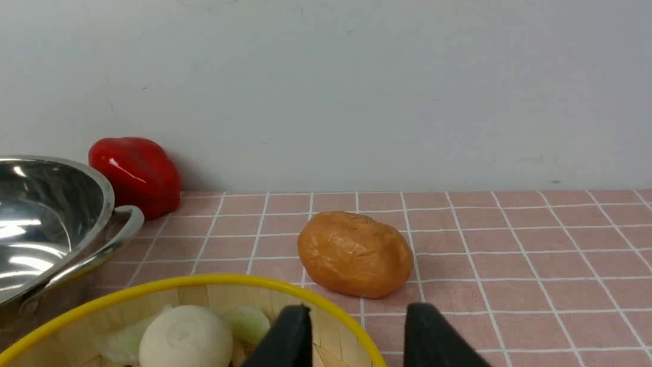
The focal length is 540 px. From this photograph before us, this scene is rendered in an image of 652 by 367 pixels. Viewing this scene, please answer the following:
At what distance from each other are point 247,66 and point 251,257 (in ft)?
0.61

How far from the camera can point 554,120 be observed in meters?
0.53

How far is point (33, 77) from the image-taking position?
22.13 inches

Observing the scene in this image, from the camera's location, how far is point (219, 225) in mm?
539

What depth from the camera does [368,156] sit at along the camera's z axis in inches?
22.51

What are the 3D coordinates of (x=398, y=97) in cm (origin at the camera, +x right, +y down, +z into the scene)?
(7.2, -8.5, 53.5)

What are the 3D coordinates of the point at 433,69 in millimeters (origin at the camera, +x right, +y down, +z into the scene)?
(102, -108, 518)

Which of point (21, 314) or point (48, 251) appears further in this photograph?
point (48, 251)

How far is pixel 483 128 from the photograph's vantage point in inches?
21.32

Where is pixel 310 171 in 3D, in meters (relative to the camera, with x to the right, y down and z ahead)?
(-0.017, -0.013, 0.588)

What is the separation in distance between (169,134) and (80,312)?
0.30 m

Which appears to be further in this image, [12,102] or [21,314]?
[12,102]

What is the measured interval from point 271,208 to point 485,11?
0.915ft

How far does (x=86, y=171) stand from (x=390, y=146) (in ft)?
0.94

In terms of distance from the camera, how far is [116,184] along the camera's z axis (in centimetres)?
53.6

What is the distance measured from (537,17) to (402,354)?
12.62 inches

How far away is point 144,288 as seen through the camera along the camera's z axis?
13.18 inches

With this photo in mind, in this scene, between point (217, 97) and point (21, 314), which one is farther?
point (217, 97)

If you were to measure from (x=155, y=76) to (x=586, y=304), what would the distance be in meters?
0.44

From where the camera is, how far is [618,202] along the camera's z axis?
52.6 cm

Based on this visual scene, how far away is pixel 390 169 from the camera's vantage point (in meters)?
0.58
